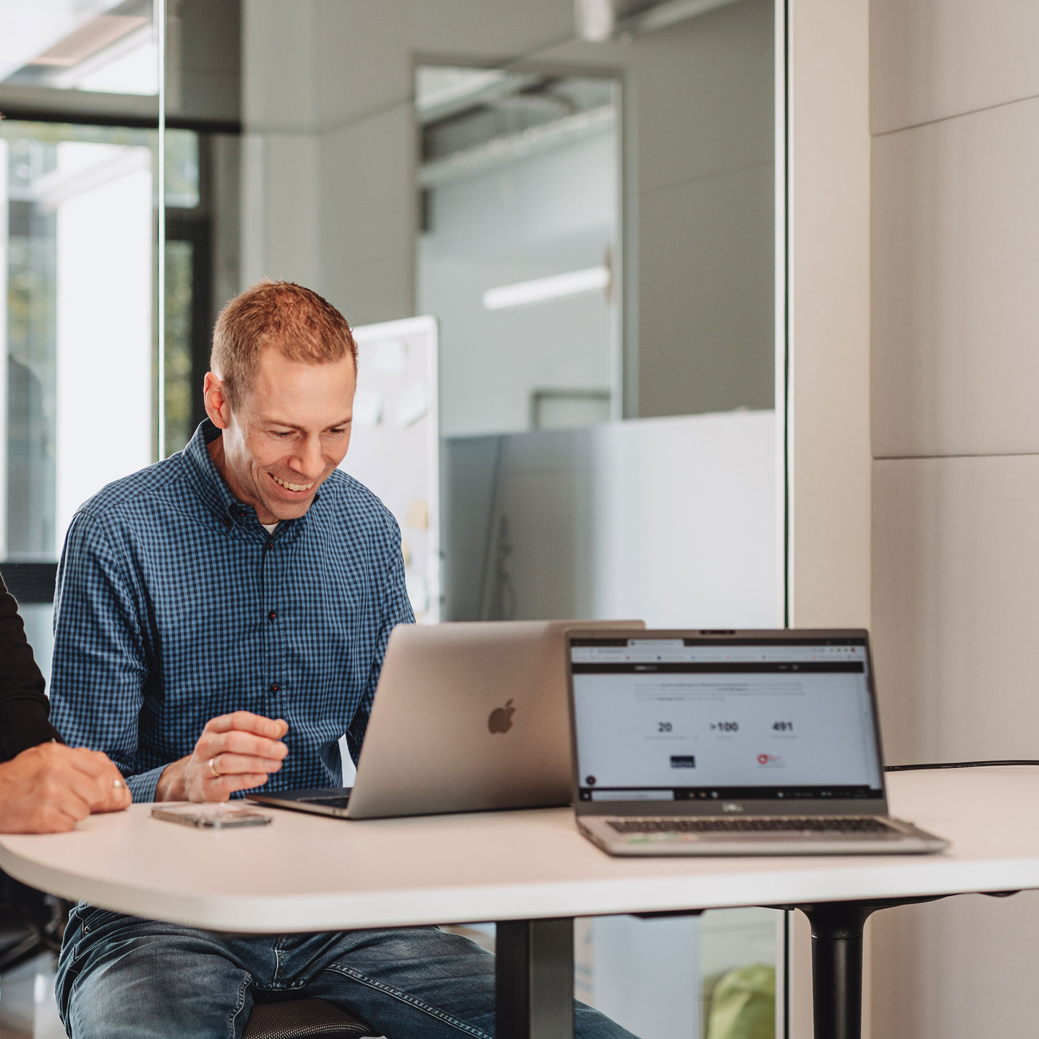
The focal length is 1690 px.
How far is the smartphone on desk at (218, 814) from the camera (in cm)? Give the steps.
Endpoints: (152, 815), (269, 815)
Actual size ≈ 12.9 cm
Apparent size = 269 - 152 = 117 px
Distance = focal length · actual size / apparent size = 1690 · 12.9 / 117 = 186.3 cm
